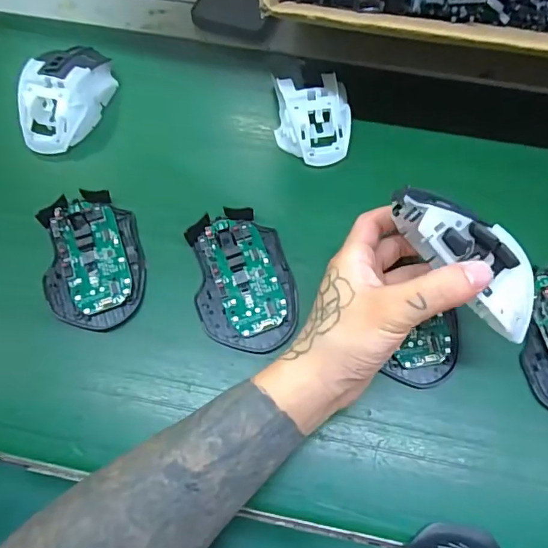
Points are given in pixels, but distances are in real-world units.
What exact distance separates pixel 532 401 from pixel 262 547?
0.677 ft

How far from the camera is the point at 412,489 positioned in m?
0.300

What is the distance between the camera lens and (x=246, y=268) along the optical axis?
1.189 ft

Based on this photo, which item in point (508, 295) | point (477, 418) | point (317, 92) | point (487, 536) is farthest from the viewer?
point (317, 92)

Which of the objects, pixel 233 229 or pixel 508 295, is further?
pixel 233 229

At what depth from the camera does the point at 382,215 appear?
0.304 meters

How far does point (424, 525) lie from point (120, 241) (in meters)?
0.299

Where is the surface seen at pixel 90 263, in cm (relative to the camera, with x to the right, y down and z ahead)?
(-14.2, -0.8, 36.8)

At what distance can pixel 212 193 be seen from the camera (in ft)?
1.342

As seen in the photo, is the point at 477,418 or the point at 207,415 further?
the point at 477,418

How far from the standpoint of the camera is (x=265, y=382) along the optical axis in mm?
260

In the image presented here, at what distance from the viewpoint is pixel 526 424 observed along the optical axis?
0.312 meters

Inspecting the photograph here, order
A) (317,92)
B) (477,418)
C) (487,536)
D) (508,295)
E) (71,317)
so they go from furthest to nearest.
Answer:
(317,92) > (71,317) > (477,418) > (487,536) > (508,295)

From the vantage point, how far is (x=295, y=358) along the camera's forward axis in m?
0.262

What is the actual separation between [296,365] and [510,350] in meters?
0.174

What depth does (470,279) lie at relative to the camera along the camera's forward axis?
0.239m

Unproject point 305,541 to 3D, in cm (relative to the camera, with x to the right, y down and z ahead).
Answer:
(2.1, 17.2, 29.9)

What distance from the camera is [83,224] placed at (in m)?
0.383

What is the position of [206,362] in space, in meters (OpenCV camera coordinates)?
(-0.048, 0.064, 0.341)

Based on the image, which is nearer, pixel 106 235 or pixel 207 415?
pixel 207 415

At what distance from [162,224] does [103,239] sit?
1.86 inches

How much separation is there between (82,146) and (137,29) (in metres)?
0.149

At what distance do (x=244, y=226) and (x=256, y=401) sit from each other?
0.158m
